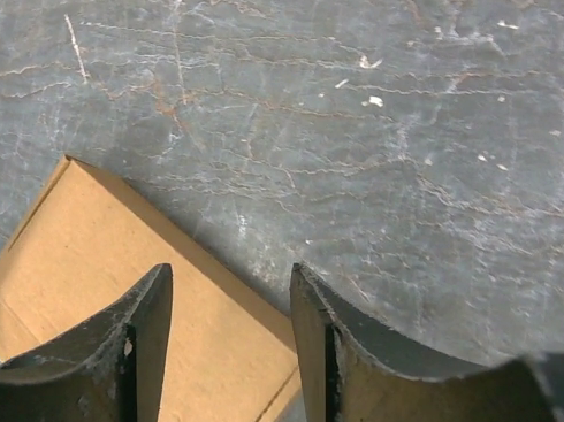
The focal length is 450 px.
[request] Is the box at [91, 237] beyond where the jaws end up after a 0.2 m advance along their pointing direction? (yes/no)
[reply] no
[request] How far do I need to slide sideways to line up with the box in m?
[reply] 0.08 to the left
